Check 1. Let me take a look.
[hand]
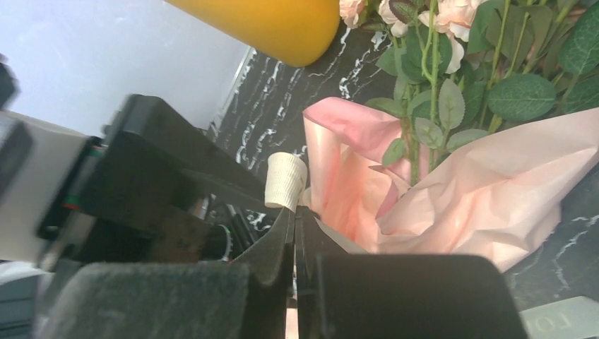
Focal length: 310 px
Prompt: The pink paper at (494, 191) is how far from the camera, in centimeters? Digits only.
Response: 20.6

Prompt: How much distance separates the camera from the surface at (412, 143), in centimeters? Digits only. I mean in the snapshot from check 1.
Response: 29.5

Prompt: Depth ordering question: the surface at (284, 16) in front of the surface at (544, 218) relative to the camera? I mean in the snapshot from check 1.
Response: No

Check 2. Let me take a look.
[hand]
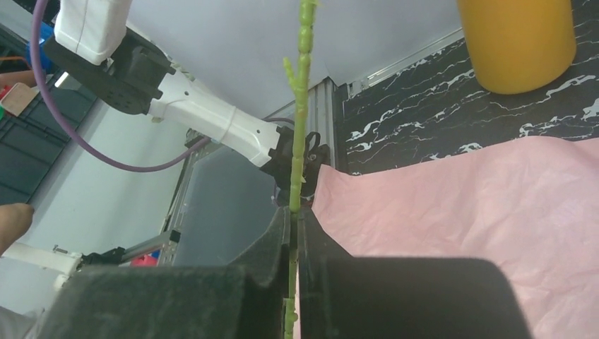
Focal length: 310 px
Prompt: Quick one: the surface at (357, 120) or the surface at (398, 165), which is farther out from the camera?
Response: surface at (357, 120)

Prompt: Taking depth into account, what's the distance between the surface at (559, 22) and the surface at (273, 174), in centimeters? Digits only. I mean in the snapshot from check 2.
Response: 43.6

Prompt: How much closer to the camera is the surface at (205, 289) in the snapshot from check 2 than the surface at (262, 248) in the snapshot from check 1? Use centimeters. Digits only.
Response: 5.8

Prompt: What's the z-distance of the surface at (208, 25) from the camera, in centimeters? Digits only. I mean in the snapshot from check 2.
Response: 67.9

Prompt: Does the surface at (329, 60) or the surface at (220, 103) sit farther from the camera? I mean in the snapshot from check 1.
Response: surface at (220, 103)

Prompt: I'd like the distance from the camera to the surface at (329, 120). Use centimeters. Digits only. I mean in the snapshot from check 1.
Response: 29.4

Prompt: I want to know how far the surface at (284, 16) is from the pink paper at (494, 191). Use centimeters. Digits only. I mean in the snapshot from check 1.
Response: 29.3

